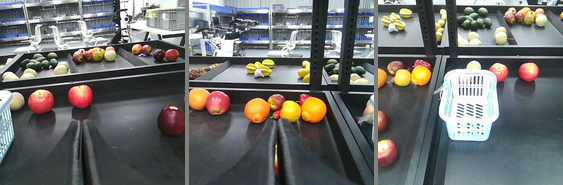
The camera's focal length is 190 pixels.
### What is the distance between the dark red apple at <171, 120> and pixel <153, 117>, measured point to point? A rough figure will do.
0.13 m

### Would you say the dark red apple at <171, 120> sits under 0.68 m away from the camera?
yes

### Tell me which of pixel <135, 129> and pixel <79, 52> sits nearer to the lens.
pixel <135, 129>

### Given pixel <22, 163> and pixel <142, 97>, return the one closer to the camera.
pixel <22, 163>

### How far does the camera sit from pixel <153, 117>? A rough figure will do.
0.67 m

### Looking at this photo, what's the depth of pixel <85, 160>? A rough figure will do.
0.10 m

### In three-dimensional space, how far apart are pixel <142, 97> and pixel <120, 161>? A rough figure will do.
0.77 m

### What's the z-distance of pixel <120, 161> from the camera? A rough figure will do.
0.08 m

